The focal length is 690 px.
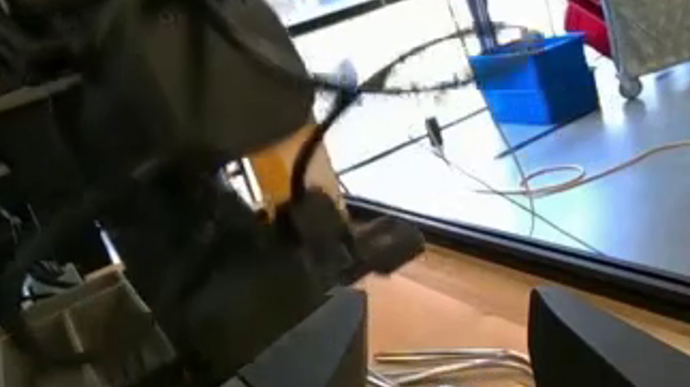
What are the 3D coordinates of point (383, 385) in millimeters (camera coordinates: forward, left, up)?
(447, -26, -125)

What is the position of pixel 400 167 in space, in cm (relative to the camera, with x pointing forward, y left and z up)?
(379.5, -31.1, 13.9)

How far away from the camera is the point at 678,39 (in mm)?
3384

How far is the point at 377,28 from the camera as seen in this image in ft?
12.924

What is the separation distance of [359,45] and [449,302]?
3519 mm

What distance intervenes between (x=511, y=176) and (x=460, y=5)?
1.340 m

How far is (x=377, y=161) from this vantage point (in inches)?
157.14

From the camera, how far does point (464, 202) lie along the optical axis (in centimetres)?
309.2

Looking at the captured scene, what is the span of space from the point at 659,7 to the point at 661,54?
0.760 ft

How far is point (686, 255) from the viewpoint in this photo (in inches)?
81.95

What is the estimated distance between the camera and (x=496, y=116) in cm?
397.8

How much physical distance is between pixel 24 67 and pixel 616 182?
2800mm

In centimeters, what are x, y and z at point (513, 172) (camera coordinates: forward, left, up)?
(325.5, -80.8, 10.1)

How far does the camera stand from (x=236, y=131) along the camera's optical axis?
238mm

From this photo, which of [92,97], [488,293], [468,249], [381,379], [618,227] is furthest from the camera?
[618,227]

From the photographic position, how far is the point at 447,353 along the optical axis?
45.9 cm

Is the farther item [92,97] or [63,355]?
[63,355]

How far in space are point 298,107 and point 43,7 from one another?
0.358 feet

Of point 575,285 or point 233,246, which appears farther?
point 575,285

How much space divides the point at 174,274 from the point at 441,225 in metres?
0.382

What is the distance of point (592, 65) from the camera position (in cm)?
394.5

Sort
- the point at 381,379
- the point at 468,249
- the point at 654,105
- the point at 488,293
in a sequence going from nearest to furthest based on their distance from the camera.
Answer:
the point at 381,379 → the point at 488,293 → the point at 468,249 → the point at 654,105

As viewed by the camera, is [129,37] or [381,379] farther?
[381,379]
